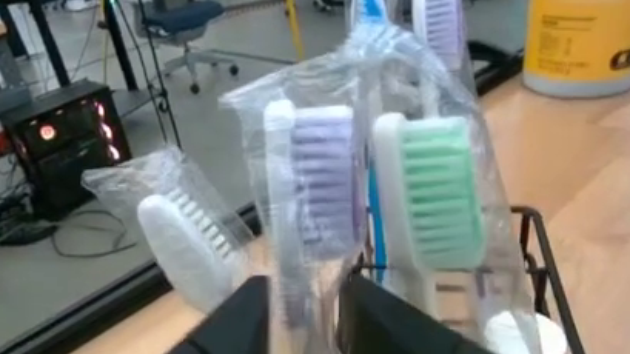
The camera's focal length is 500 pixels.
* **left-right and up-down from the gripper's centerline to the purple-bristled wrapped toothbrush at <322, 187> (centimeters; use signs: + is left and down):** [-0.2, -2.6]
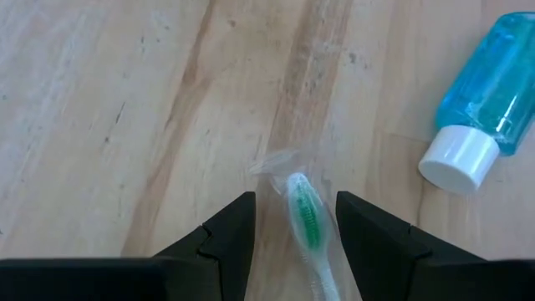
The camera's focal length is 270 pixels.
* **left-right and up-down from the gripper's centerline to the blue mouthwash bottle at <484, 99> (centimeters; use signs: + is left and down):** [-7.8, -3.8]
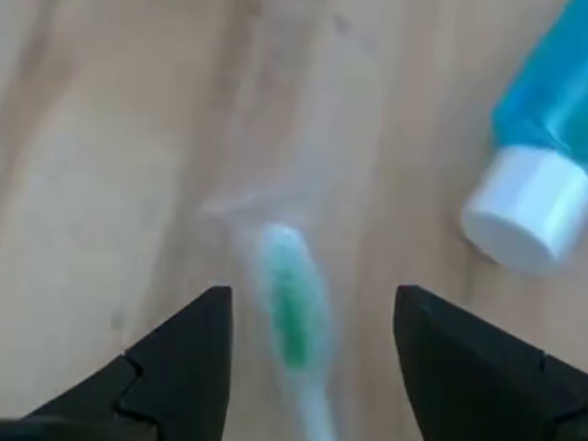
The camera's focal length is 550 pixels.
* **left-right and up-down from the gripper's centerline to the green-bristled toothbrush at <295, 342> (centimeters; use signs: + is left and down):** [+0.2, +1.4]
